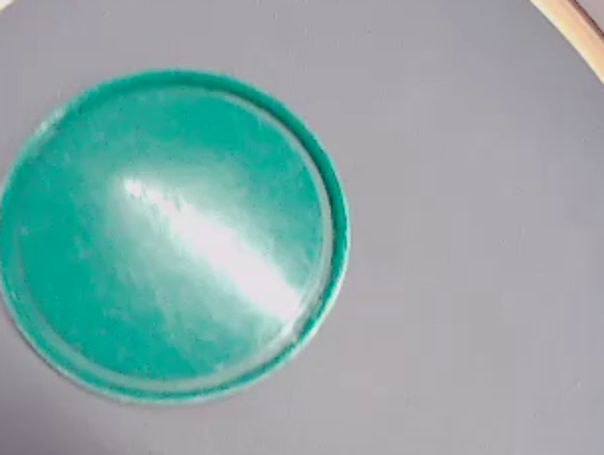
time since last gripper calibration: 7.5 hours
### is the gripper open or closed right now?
can't tell, it's not in view

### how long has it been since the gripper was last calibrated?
7.5 hours

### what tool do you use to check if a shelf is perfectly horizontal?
a spirit level

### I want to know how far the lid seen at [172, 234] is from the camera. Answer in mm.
133

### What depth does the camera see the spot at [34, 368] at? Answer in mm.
120

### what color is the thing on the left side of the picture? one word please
green

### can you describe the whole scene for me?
a shiny green round object with a raised rim, maybe a lid or shallow dish, sits on a smooth grey surface. a bright streak of light reflects across it. the surface has a curved, tan edge visible in the top right corner, and nothing else is on the part that shows.

